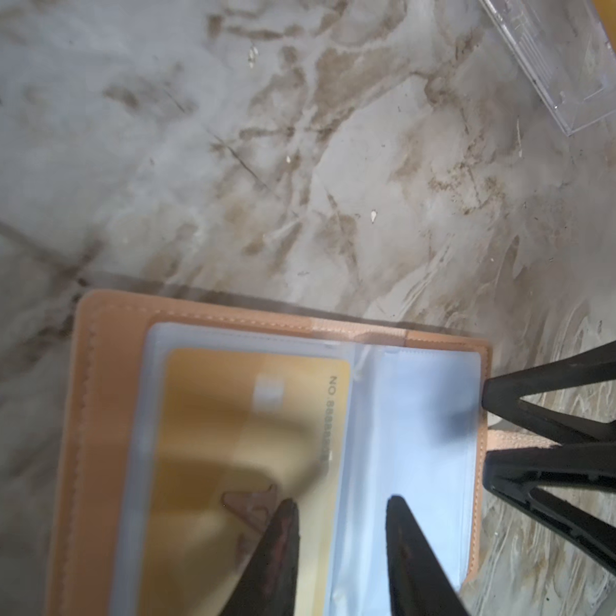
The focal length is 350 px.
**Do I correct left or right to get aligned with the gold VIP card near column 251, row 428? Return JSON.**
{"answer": "left"}

